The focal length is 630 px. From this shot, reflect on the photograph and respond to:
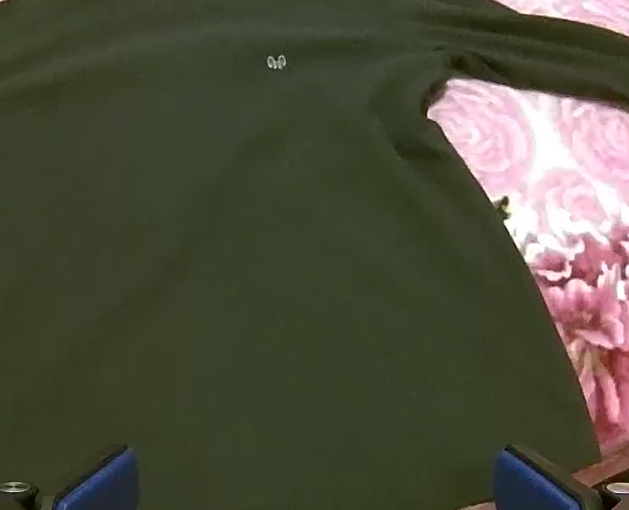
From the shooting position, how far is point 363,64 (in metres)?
0.549

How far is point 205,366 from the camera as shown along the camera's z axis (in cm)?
40.6

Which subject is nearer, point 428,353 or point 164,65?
point 428,353

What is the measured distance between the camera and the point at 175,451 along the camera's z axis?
0.375 metres

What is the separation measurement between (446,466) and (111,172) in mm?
328

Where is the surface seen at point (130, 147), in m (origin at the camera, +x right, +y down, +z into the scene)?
(-0.147, -0.088, 0.492)

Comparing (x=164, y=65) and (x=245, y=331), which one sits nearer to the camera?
(x=245, y=331)

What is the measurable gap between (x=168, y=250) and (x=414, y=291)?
0.177m

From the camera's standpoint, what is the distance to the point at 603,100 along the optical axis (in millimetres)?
560

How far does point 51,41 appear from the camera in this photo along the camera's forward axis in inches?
21.85

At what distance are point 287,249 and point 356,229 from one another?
53 mm

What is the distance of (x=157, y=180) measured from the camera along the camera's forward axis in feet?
1.567

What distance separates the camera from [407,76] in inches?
21.22

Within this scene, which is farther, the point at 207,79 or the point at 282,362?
the point at 207,79

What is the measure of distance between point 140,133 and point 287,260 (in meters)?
0.169

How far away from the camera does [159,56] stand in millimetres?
543

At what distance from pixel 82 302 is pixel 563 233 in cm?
36.8

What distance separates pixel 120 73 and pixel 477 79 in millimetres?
323

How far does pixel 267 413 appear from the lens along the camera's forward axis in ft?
1.286

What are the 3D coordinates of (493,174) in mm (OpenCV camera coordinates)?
(146, -67, 505)

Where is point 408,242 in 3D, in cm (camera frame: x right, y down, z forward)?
(6.9, -0.9, 46.0)
